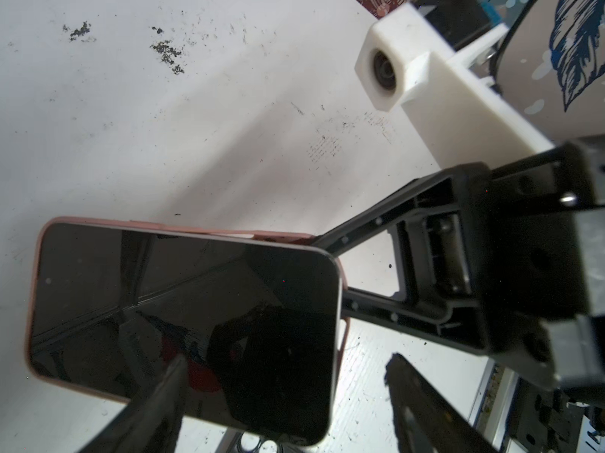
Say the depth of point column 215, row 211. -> 0.255 m
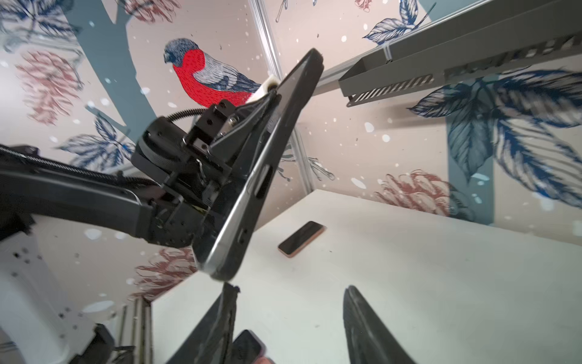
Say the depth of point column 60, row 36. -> 0.512 m
